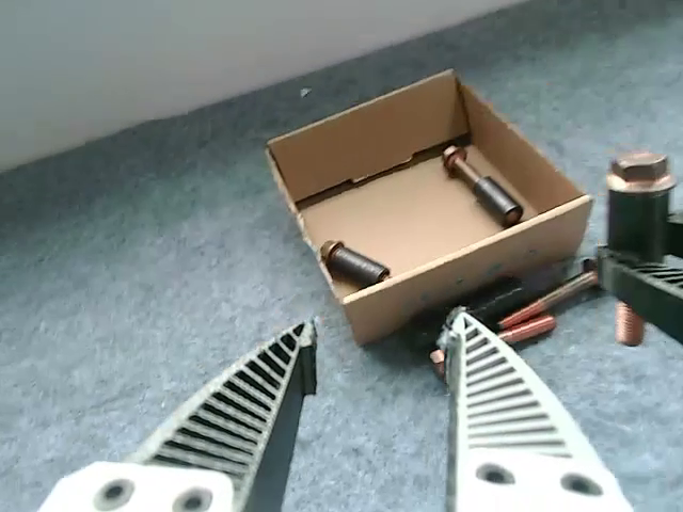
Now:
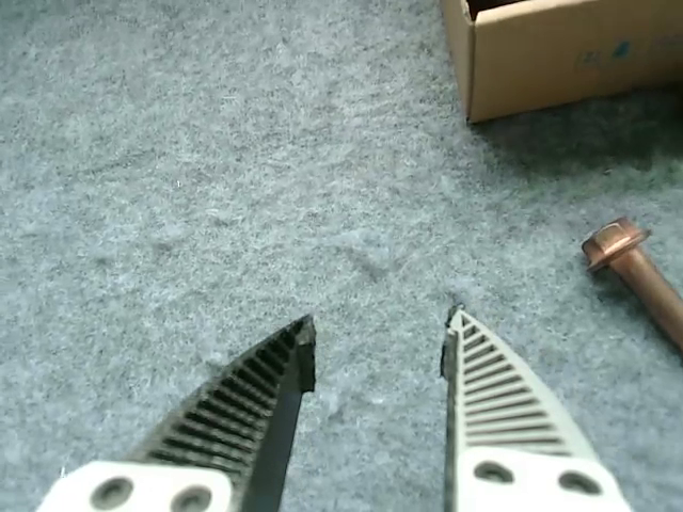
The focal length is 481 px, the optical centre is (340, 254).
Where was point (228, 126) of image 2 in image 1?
[195, 360]
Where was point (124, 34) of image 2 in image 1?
[112, 306]
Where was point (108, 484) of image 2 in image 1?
on the gripper
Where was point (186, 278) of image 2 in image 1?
hidden
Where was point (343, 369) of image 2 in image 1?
out of view
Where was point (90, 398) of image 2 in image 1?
out of view
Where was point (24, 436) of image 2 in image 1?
out of view
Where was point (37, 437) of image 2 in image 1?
out of view
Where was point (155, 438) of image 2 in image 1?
on the gripper
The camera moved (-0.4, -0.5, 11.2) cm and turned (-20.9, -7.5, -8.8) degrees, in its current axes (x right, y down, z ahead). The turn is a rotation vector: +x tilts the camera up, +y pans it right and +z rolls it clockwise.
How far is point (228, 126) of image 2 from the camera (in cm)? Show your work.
Match in image 1: (195, 360)
Lens distortion: small
With the camera's turn undone = (195, 360) rotated by (20.9, 7.5, 8.8) degrees = (262, 164)
Parallax in y = 164 - 126 = 38 px
Pixels from centre = 164 - 254 = -90 px
Depth = (focal length * move down - pixels from centre * move ahead) / parallax = (481 * (-0.5) - (-90) * 11.2) / 38 = (-240.5 - (-1008)) / 38 = 767.5 / 38 = 20.2 cm
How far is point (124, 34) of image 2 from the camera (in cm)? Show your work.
Match in image 1: (112, 306)
Lens distortion: small
With the camera's turn undone = (112, 306) rotated by (20.9, 7.5, 8.8) degrees = (186, 99)
Parallax in y = 99 - 34 = 65 px
Pixels from centre = 99 - 254 = -155 px
Depth = (focal length * move down - pixels from centre * move ahead) / parallax = (481 * (-0.5) - (-155) * 11.2) / 65 = (-240.5 - (-1736)) / 65 = 1495.5 / 65 = 23.0 cm
